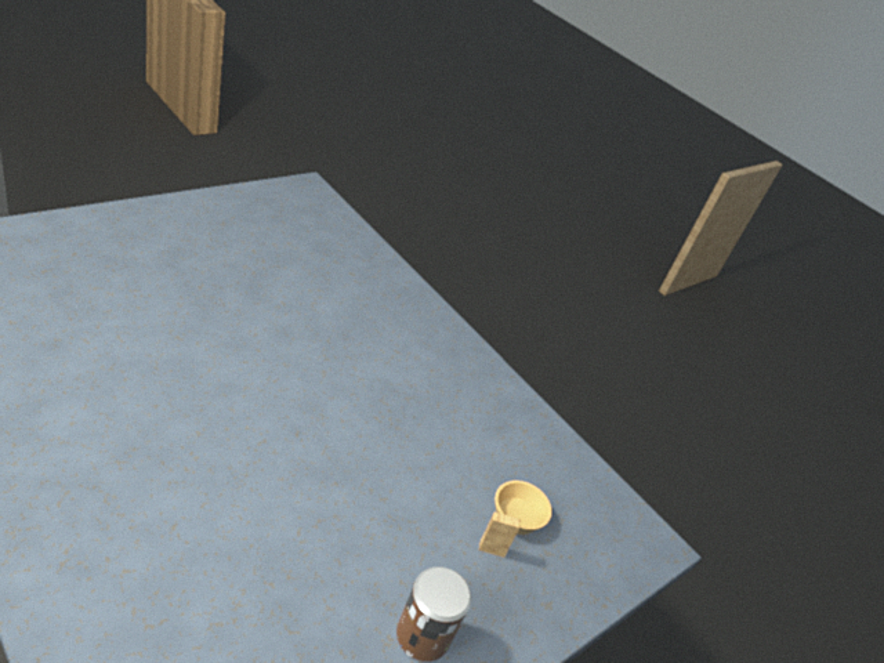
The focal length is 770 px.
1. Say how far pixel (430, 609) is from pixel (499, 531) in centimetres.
21.0
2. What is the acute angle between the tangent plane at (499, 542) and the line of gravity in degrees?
0
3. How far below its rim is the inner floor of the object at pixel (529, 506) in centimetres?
2.6
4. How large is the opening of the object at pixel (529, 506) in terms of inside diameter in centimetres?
8.2
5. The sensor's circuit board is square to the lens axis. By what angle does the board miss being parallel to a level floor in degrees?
52
